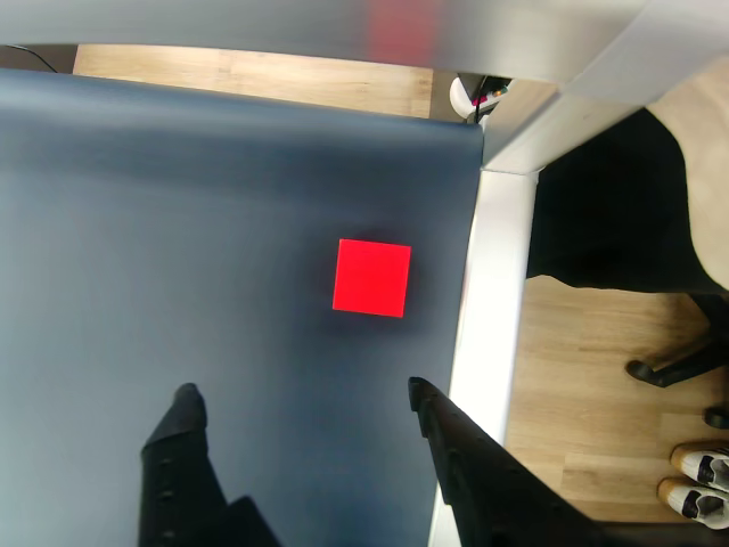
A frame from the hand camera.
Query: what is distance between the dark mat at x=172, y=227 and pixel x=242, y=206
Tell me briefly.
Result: Somewhere around 0.046 m.
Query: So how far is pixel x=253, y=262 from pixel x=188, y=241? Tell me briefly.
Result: Around 0.043 m.
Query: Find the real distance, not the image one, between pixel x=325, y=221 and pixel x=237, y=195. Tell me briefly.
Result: It's about 0.057 m.
